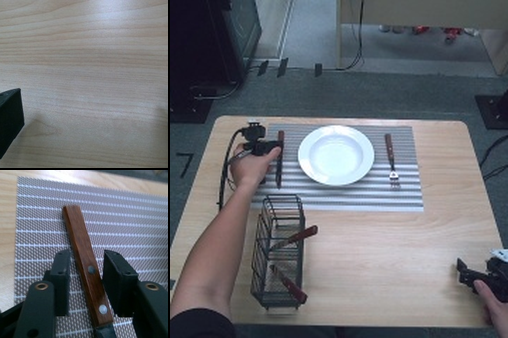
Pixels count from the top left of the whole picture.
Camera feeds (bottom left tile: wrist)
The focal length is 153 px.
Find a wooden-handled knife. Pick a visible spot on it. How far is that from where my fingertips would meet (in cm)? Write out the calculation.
Where the fingertips would meet: pixel (86, 264), depth ≈ 11.4 cm
Wooden-handled knife: pixel (87, 267), depth ≈ 9.7 cm
Forward = object depth - fingertip depth = 9.7 - 11.4 = -1.7 cm
Right of the fingertips ≈ -0.1 cm
Down from the fingertips ≈ 0.1 cm
Total distance = √(forward² + right² + down²) = √((-1.7)² + (-0.1)² + 0.1²) = 1.7 cm
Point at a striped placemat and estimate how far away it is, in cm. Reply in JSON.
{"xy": [142, 225], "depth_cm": 16.7}
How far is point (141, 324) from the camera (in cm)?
6.7
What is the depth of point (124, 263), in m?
0.08
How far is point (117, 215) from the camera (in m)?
0.16
